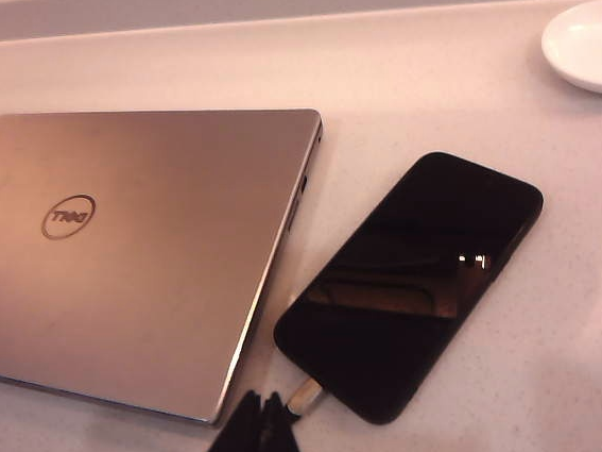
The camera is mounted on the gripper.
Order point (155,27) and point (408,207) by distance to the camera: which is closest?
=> Point (408,207)
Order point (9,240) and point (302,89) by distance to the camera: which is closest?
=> Point (9,240)
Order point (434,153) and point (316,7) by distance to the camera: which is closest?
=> Point (434,153)
